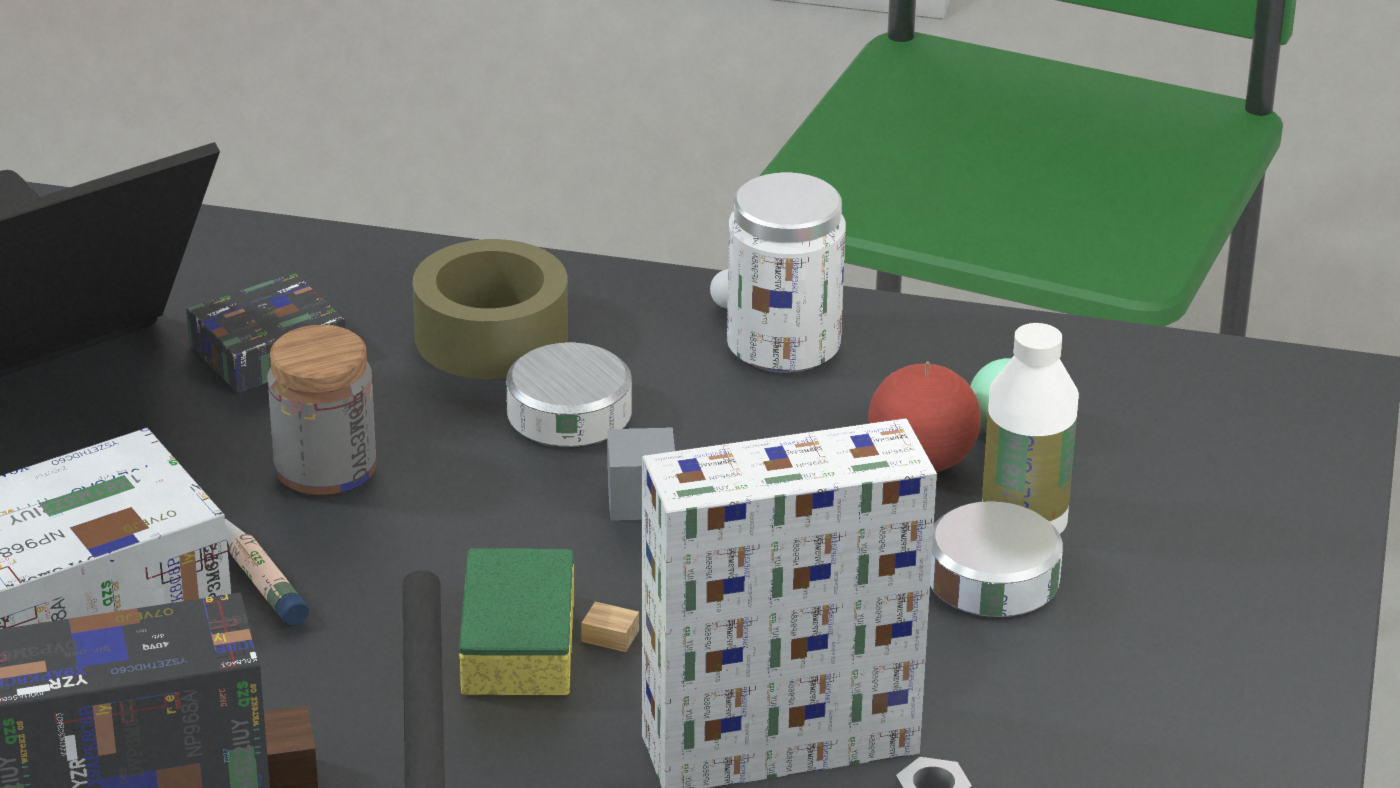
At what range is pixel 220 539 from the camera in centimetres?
210.0

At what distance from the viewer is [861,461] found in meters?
1.909

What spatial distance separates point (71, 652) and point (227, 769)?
0.105 m

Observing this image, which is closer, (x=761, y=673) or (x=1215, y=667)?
(x=761, y=673)

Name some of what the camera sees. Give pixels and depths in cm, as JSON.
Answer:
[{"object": "box", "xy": [785, 603], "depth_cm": 192.5}, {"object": "bottle", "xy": [1032, 428], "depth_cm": 214.3}]

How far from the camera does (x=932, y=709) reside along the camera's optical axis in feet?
6.732

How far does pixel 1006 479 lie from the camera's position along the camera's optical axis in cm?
217.1

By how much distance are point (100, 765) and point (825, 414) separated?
694 millimetres

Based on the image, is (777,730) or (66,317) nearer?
(777,730)

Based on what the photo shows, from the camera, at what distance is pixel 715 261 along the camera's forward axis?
3989 millimetres

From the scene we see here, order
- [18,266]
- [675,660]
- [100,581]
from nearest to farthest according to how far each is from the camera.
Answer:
[675,660], [100,581], [18,266]

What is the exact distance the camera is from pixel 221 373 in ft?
7.678

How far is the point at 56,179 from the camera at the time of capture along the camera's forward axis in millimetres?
4132

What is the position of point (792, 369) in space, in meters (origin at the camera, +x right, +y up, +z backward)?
(0.064, 0.017, -2.347)

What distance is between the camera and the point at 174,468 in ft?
6.992

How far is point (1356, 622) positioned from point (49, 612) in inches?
32.01

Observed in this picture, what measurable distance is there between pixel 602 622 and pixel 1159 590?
35.9 centimetres

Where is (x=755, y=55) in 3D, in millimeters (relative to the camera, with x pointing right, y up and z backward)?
(73, 443, -4413)
